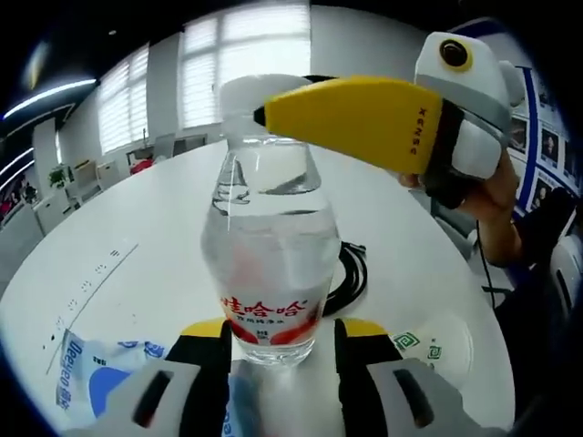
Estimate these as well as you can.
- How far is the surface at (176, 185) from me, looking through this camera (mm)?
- 484mm
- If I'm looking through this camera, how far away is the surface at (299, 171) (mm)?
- 67mm
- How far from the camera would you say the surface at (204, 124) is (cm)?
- 202.4cm
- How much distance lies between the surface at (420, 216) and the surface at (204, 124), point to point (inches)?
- 99.3in
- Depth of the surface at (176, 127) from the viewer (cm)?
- 205.7cm
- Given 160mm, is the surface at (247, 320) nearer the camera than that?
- Yes
